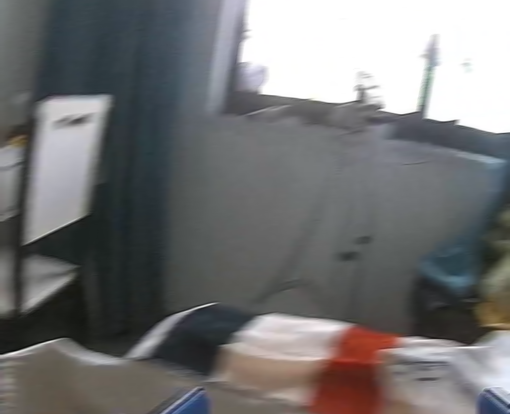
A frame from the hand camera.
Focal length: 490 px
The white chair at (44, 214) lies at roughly 1.2 m from the camera.
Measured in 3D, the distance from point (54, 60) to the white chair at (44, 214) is 1.0 m.
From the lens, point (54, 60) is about 1.9 m away.
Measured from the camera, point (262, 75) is 1.9 m away.
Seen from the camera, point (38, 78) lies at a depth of 1.9 m.
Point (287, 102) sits 1.9 m from the camera.
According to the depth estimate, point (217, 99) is 1.8 m from the camera.
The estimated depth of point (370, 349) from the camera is 0.6 m.
